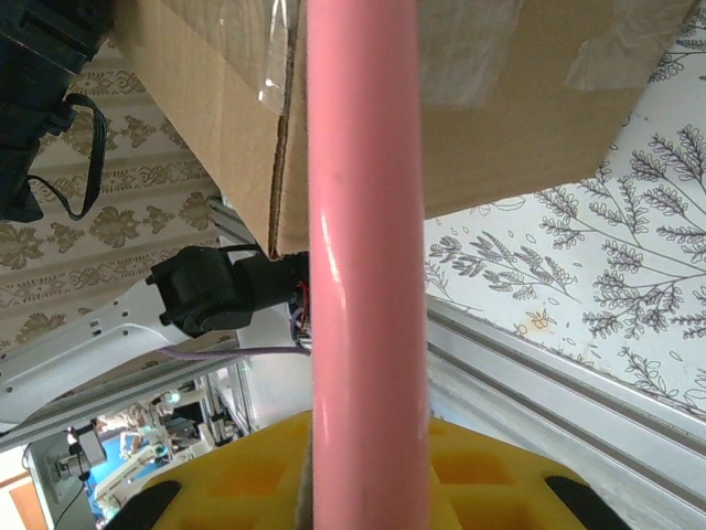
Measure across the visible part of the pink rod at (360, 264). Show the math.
True span ≈ 1.2 cm
Opposite edges: (311, 265), (422, 264)
Span in the image = sqrt((422 - 311)^2 + (265 - 264)^2) = 111 px
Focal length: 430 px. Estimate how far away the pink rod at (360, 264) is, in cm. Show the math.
Distance from the camera = focal length * true span / span in the image = 430 * 1.2 / 111 = 4.6 cm
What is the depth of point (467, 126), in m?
0.128
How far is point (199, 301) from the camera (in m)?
0.415
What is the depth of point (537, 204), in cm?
23.2
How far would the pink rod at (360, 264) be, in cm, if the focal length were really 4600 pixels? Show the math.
Distance from the camera = focal length * true span / span in the image = 4600 * 1.2 / 111 = 49.7 cm
